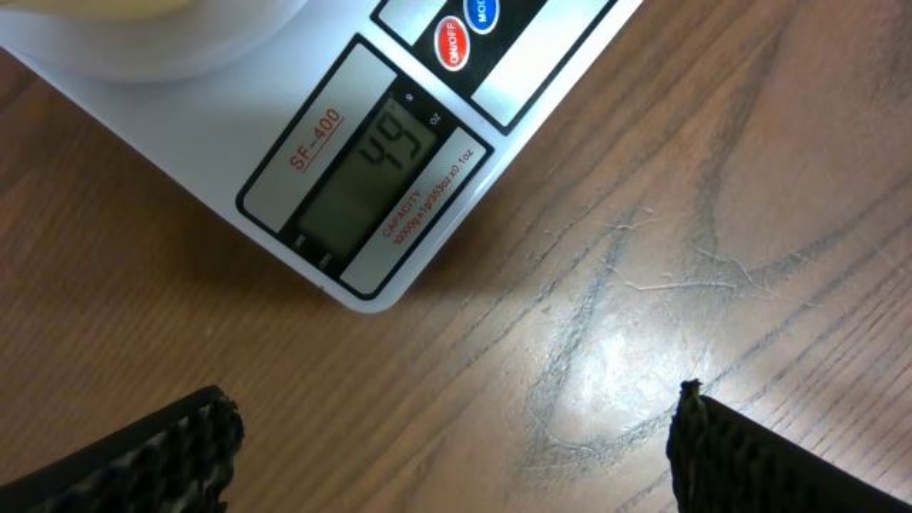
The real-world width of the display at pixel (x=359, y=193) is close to 2.1cm.
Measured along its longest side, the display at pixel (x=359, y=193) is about 5.2cm.
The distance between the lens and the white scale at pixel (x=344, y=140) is 14.8cm.
